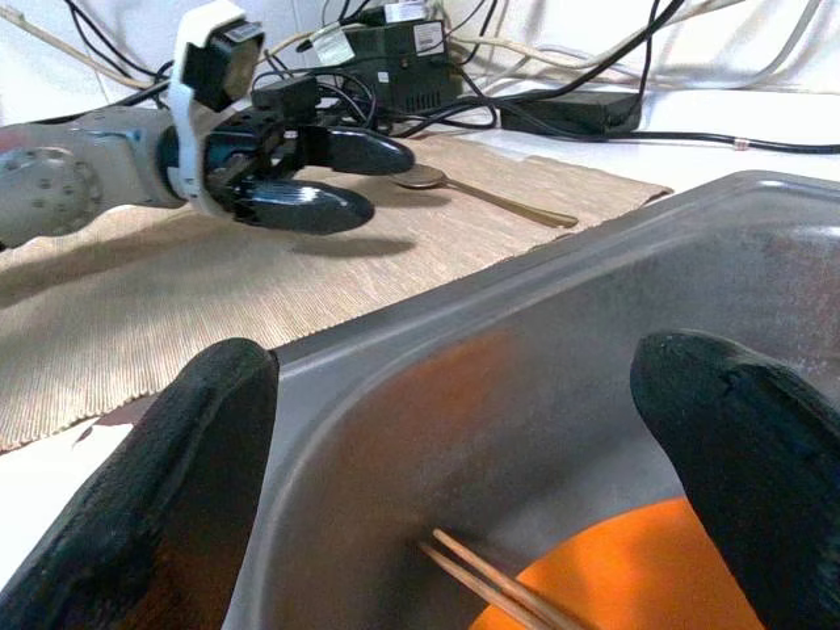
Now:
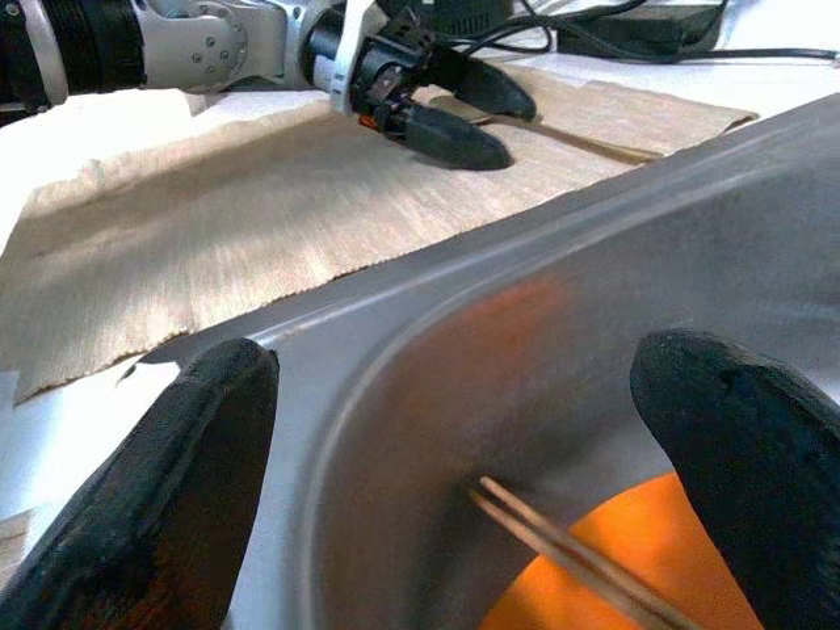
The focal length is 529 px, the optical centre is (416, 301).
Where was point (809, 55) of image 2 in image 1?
[715, 139]
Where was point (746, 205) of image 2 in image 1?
[665, 269]
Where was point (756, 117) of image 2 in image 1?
[671, 192]
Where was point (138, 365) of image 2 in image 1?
[95, 427]
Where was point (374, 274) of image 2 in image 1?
[328, 336]
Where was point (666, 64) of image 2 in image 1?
[597, 143]
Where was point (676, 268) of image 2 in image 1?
[607, 326]
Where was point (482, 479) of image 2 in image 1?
[434, 532]
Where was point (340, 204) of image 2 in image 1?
[297, 269]
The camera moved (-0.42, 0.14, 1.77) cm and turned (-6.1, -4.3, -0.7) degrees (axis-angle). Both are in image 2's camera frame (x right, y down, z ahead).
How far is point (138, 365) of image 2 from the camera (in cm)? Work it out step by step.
Same point in image 1: (95, 427)
Lens distortion: small
Without the rotation = (95, 427) rotated by (6.1, 4.3, 0.7) degrees = (151, 361)
Shift in x = 151 - 138 = 13 px
Pixels from centre = 151 - 416 = -265 px
Depth = (focal length × move right - pixels from centre × move ahead) / shift = (529 × (-0.42) - (-265) × 1.77) / 13 = (-222.18 - (-469.05)) / 13 = 246.87 / 13 = 19.0 cm
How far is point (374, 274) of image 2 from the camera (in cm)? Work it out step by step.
Same point in image 1: (328, 336)
Lens distortion: small
Without the rotation = (328, 336) rotated by (6.1, 4.3, 0.7) degrees = (368, 279)
Shift in x = 368 - 374 = -6 px, too small to triangulate
Estimated depth ≈ 22.8 cm
